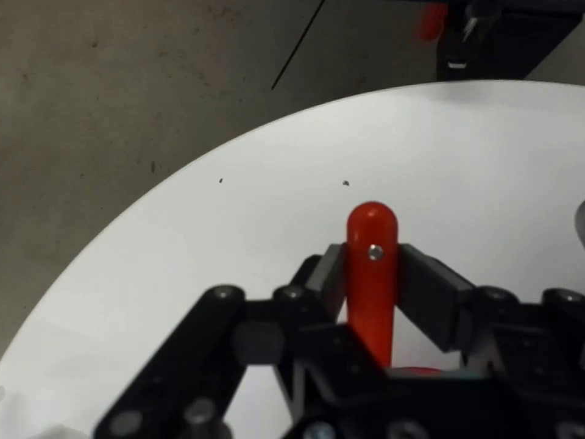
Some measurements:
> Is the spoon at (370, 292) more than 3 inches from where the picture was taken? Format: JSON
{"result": true}
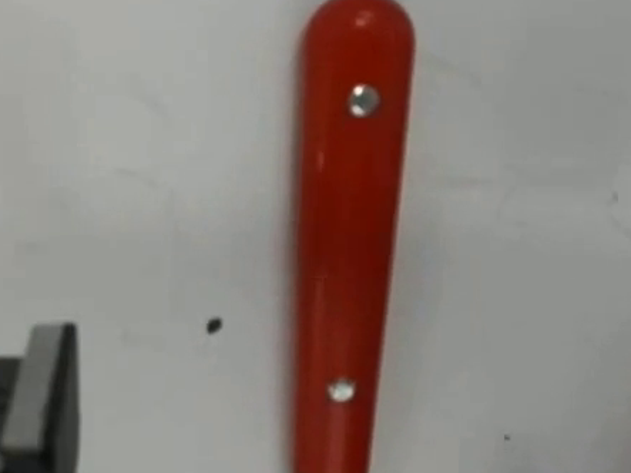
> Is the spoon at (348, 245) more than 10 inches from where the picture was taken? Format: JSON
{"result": false}
